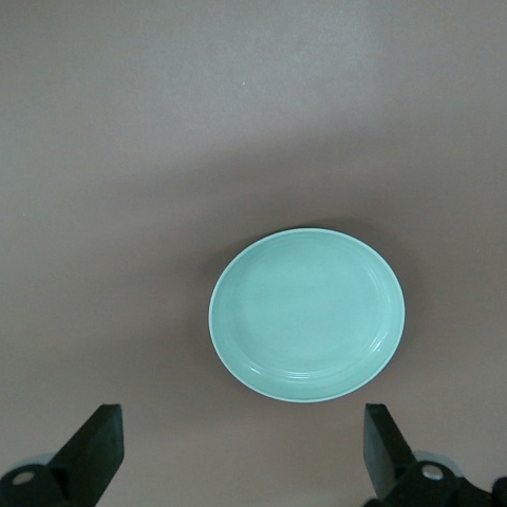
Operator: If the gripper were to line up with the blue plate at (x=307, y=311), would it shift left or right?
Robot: Right
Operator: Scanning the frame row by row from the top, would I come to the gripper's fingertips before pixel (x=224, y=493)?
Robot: Yes
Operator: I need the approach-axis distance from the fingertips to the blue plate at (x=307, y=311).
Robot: About 10.5 in
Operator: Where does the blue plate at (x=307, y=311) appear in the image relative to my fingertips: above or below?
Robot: Above
